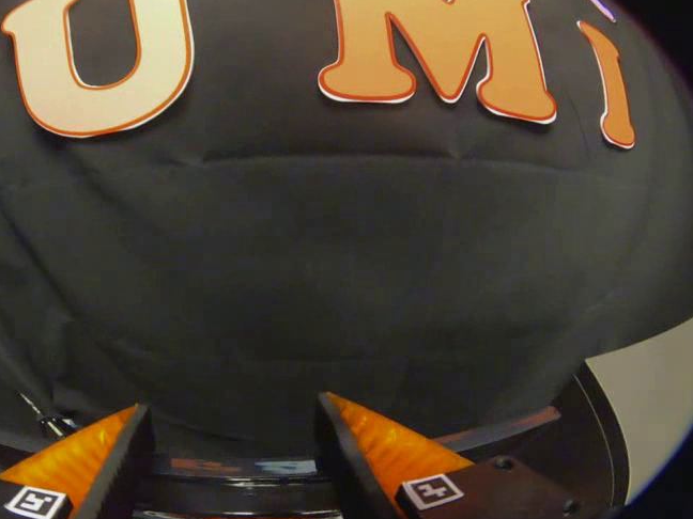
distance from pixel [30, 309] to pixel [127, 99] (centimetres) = 50.3
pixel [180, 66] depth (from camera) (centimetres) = 31.2
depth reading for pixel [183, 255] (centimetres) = 45.0
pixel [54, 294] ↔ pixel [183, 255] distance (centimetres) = 30.5
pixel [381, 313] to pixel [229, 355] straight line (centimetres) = 27.4
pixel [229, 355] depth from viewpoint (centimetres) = 55.8
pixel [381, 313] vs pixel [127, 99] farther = pixel [381, 313]
